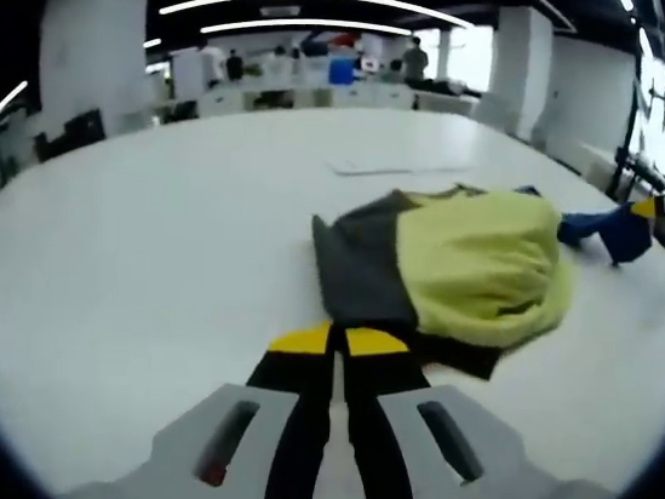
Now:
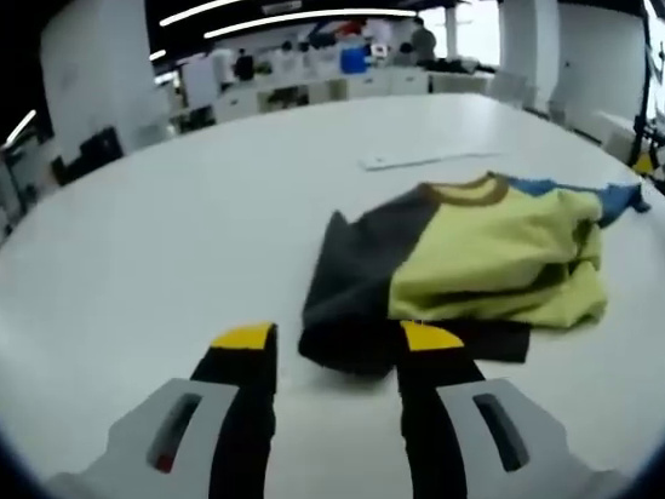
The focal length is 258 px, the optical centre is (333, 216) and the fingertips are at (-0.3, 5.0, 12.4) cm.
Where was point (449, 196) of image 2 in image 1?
[421, 204]
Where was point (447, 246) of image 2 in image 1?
[424, 252]
